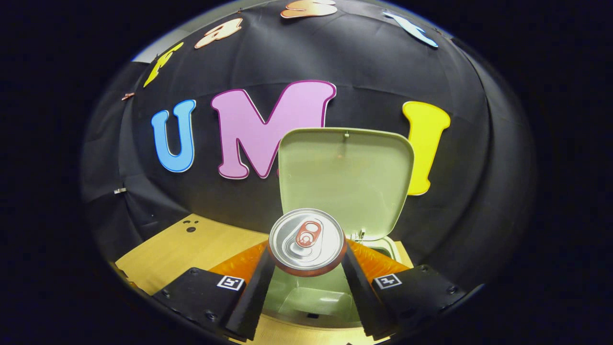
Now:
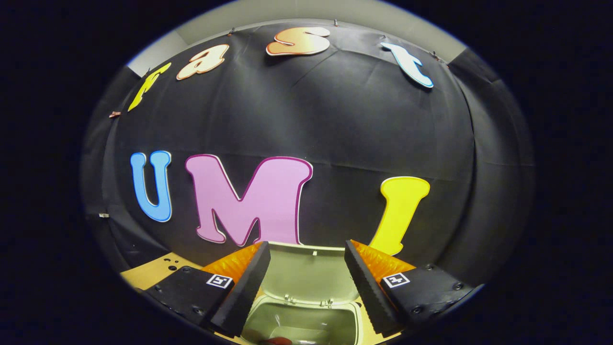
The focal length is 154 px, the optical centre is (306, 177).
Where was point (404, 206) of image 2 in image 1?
[428, 131]
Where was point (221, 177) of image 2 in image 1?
[247, 105]
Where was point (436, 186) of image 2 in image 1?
[456, 122]
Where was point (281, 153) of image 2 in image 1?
[306, 78]
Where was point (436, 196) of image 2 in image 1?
[457, 133]
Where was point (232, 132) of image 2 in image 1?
[258, 69]
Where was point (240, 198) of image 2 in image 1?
[266, 121]
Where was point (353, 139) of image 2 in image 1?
[370, 68]
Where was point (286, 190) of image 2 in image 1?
[312, 110]
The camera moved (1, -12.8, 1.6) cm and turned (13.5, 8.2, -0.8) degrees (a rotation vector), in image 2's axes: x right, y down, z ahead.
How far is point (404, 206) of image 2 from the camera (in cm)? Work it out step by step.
Match in image 1: (428, 131)
Lens distortion: too large to triangulate
Estimated depth ≈ 33.3 cm
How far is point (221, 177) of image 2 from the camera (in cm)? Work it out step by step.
Match in image 1: (247, 105)
Lens distortion: too large to triangulate
Estimated depth ≈ 33.6 cm
